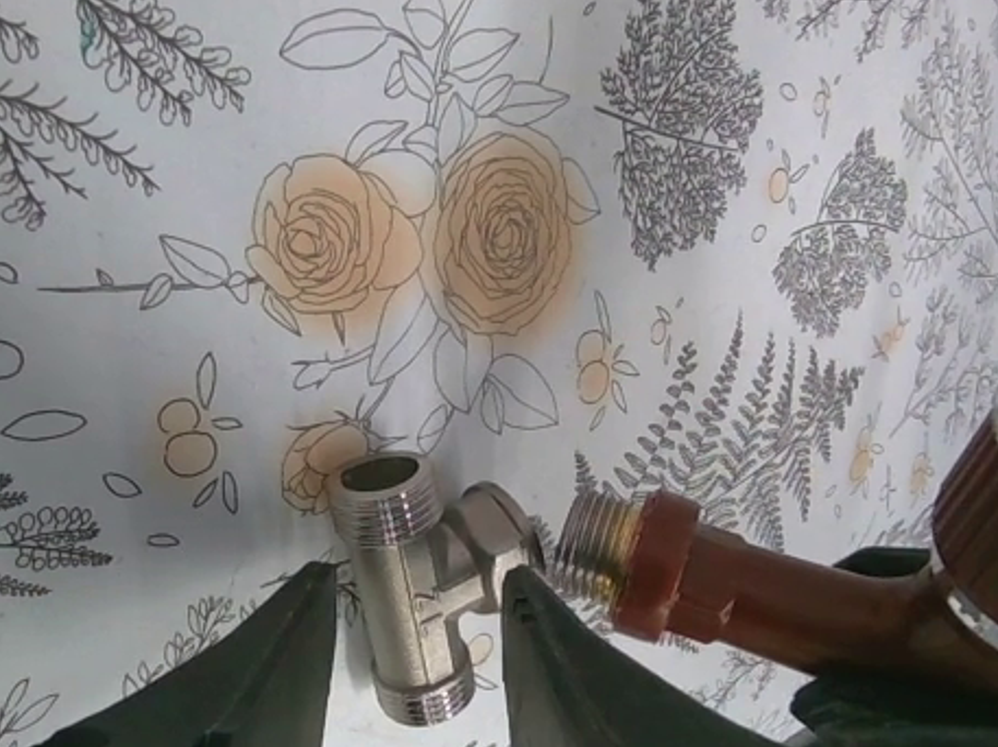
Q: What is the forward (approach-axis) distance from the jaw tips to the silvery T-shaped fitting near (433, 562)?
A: Roughly 6 mm
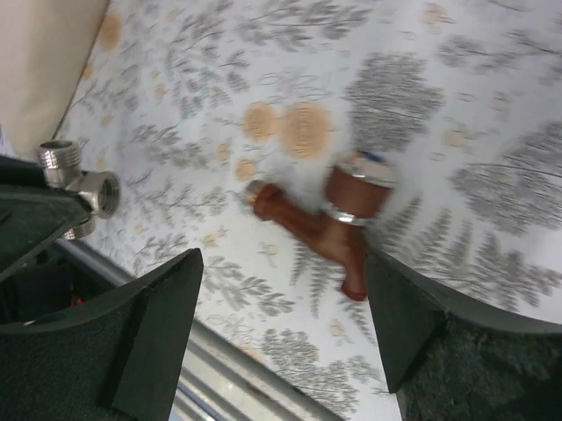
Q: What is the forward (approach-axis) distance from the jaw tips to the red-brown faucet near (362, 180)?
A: Roughly 52 mm
